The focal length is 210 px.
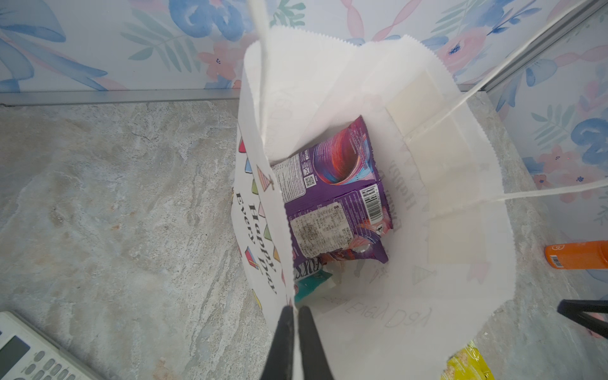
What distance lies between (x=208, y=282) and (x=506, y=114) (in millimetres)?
922

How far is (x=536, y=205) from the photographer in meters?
0.555

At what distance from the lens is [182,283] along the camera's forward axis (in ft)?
0.996

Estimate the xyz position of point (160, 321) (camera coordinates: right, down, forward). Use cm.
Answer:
(-18.6, 16.0, 28.5)

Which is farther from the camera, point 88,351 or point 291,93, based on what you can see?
point 88,351

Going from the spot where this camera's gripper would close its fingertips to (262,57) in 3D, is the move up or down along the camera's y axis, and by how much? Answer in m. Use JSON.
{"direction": "up", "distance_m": 0.125}

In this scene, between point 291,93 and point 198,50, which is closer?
point 291,93

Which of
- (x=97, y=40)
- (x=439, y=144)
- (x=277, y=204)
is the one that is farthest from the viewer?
(x=97, y=40)

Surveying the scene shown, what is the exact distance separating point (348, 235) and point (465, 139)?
127 millimetres

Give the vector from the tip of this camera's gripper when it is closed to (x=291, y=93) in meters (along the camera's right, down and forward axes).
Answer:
(-0.006, -0.122, 0.066)

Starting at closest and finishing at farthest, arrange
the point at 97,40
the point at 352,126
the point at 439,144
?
1. the point at 439,144
2. the point at 352,126
3. the point at 97,40

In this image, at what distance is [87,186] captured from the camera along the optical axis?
0.309m

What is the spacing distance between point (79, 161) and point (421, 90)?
1.479 ft

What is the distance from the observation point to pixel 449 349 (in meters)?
0.110

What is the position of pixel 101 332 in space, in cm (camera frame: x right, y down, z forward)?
(-24.8, 16.3, 26.6)

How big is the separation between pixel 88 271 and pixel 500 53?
99.5 centimetres

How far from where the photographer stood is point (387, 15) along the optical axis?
395 mm

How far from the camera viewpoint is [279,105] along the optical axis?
17.1cm

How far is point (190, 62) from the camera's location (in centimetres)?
37.0

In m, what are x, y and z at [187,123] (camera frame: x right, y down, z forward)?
(-0.198, -0.115, 0.375)

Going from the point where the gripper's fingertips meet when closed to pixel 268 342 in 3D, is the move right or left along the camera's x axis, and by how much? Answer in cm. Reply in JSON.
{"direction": "left", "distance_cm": 4.5}

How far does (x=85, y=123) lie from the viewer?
0.332m

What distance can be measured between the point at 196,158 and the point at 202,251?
5.71 inches

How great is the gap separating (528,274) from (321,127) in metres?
0.604

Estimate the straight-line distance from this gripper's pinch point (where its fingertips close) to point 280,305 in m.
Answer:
0.041

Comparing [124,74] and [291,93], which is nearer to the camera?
[291,93]

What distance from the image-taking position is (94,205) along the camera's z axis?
30.4 centimetres
